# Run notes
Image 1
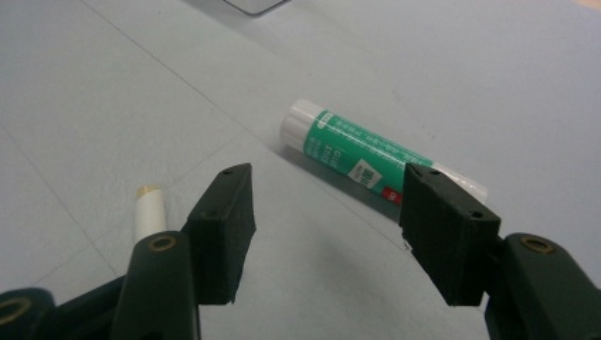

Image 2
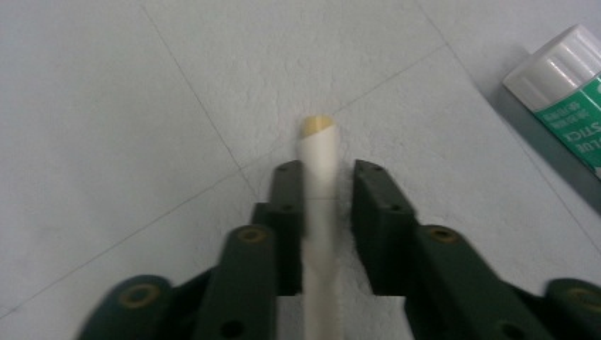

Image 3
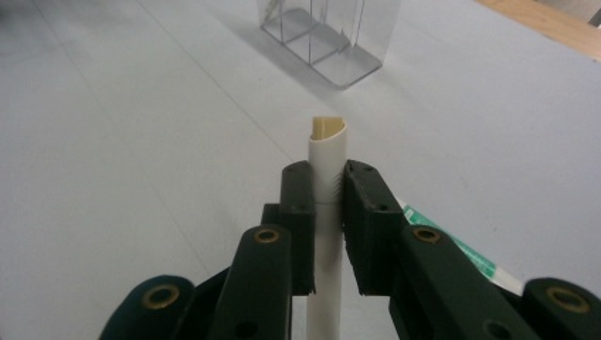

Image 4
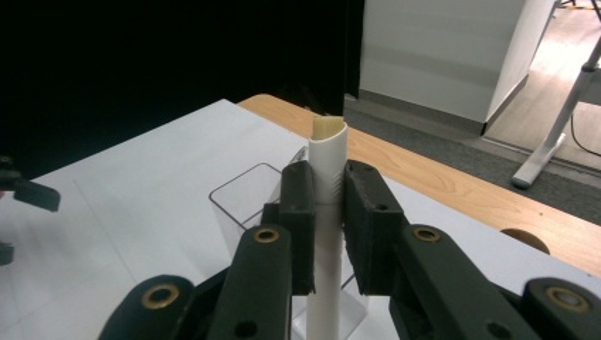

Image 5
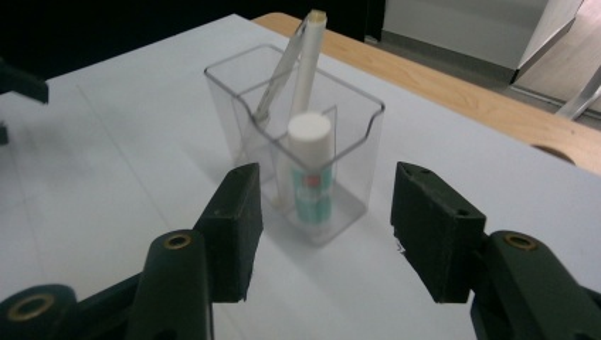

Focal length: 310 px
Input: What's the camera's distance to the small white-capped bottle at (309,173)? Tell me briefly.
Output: Close to 7.0 inches.
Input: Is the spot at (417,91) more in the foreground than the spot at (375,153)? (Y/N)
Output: N
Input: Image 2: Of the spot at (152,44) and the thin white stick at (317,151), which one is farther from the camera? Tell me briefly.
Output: Looks like the spot at (152,44).
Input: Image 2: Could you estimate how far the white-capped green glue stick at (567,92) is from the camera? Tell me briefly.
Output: Roughly 3.7 inches.
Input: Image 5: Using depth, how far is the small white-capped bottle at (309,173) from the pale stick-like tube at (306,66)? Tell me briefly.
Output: About 3.1 inches apart.
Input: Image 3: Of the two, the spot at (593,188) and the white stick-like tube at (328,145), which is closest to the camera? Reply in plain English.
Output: The white stick-like tube at (328,145), by the look of it.
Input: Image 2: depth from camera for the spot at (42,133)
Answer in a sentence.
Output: That's 4.7 inches.
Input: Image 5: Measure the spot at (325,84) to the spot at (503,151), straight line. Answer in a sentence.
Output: It's about 7.6 inches.
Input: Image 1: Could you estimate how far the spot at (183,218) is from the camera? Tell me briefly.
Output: Roughly 5.7 inches from the viewpoint.
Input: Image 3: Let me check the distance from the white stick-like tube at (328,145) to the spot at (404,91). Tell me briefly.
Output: Approximately 8.2 inches.
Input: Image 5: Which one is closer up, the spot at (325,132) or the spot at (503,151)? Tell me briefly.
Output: Looks like the spot at (325,132).
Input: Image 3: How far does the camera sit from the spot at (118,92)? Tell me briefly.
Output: 10.7 inches from the camera.
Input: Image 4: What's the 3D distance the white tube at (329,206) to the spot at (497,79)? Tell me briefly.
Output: Somewhere around 62.4 inches.
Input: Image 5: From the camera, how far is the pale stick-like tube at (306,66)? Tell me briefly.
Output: 8.3 inches from the camera.
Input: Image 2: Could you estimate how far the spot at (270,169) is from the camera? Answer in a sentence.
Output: It's roughly 4.5 inches from the lens.
